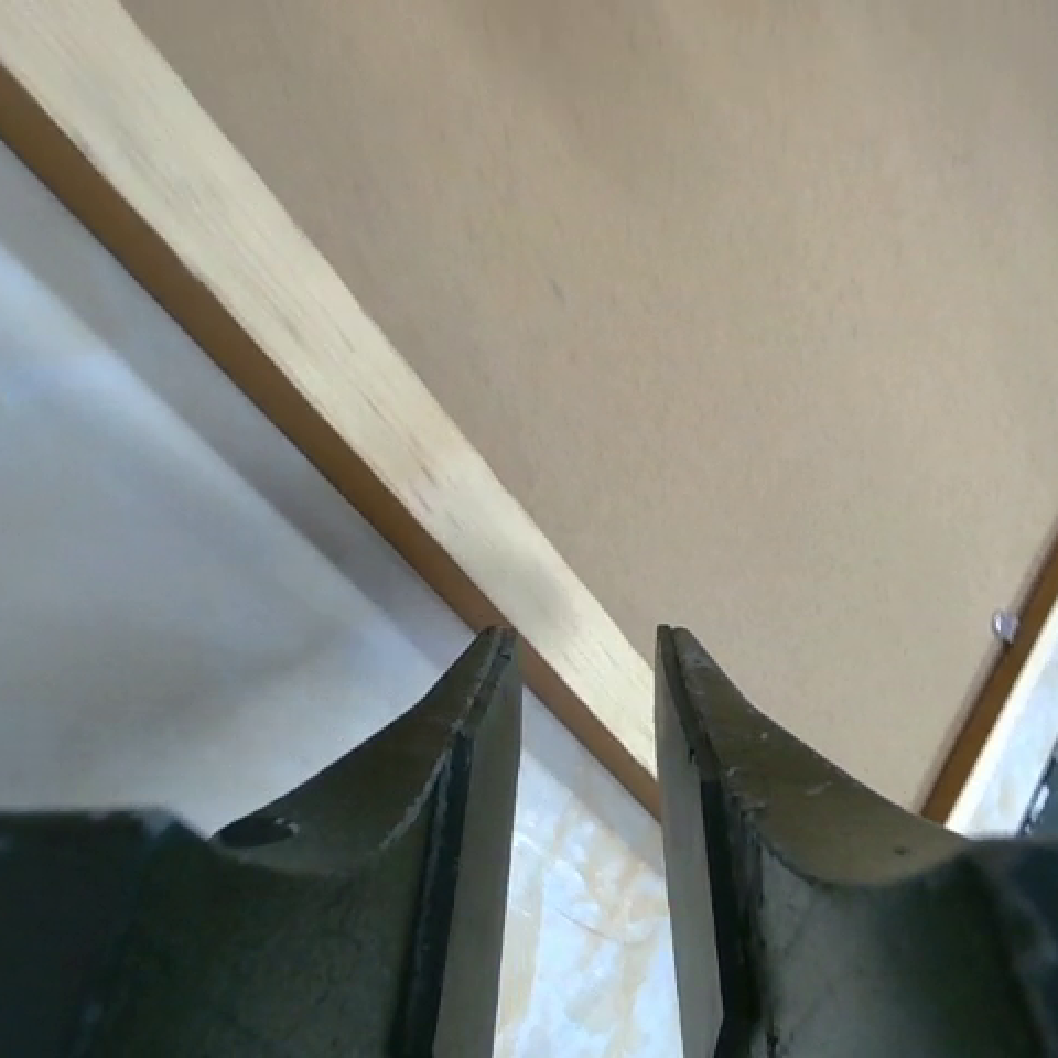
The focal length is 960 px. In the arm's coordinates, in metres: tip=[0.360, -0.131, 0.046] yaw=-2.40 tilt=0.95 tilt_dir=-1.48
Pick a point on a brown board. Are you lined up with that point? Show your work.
Brown board: at (754, 247)
Spot straight below the gripper: (475, 613)
Offset right in the image ≈ 0.065 m
Offset up in the image ≈ 0.069 m
Image right, in the arm's axes = (cos(yaw), sin(yaw)) = (cos(-2.40), sin(-2.40)) = (-0.737, -0.675)
Image up, in the arm's axes = (-sin(yaw), cos(yaw)) = (0.675, -0.737)
Move = offset right * image right + offset up * image up = 0.065 * (-0.737, -0.675) + 0.069 * (0.675, -0.737) = (-0.001, -0.095) m
Target = tip + move = (0.360, -0.131) + (-0.001, -0.095) = (0.359, -0.226) m
Distance to move = sqrt((-0.001)^2 + (-0.095)^2) = 0.095 m
Lined up (within 0.02 m)? 0.095 >= 0.02, so no
